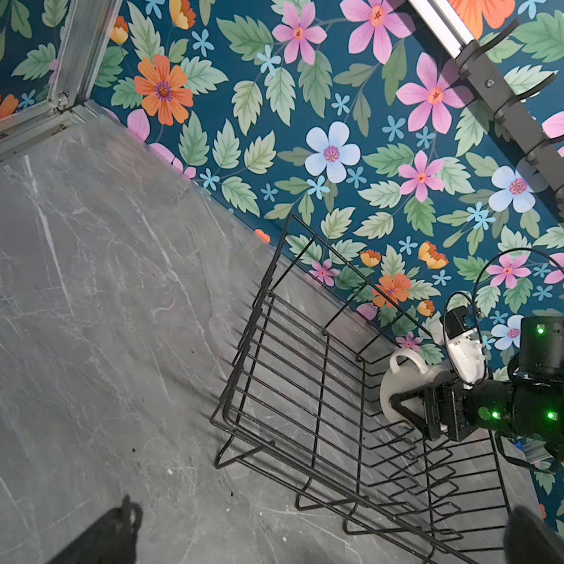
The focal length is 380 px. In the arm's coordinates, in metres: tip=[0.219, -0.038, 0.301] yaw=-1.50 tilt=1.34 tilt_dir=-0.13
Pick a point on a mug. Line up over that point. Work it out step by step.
Mug: pixel (392, 388)
Where the gripper would land: below the picture
Gap right in the picture ≈ 0.282 m
Gap up in the picture ≈ 0.267 m
Picture right, in the arm's axes = (cos(yaw), sin(yaw)) = (cos(-1.50), sin(-1.50)) = (0.071, -0.997)
Picture up, in the arm's axes = (-sin(yaw), cos(yaw)) = (0.997, 0.071)
Move = gap right × picture right + gap up × picture up = 0.282 × (0.071, -0.997) + 0.267 × (0.997, 0.071) = (0.286, -0.262) m
Goal = tip + move = (0.219, -0.038) + (0.286, -0.262) = (0.505, -0.300) m
Length of the move = √(0.286² + (-0.262)²) = 0.388 m
Lined up already (within 0.02 m)? 0.388 ≥ 0.02, so no
